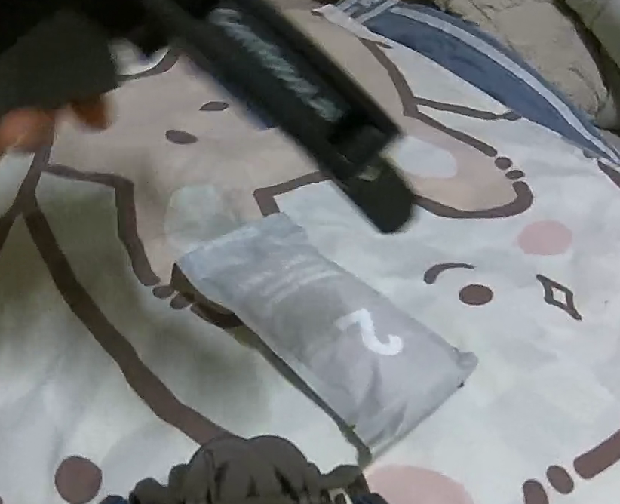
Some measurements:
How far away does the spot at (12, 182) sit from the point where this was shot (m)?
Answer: 0.324 m.
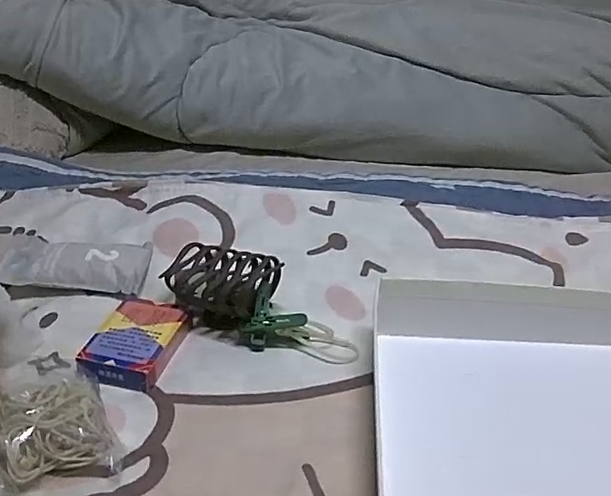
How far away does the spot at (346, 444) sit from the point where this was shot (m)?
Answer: 0.390 m.
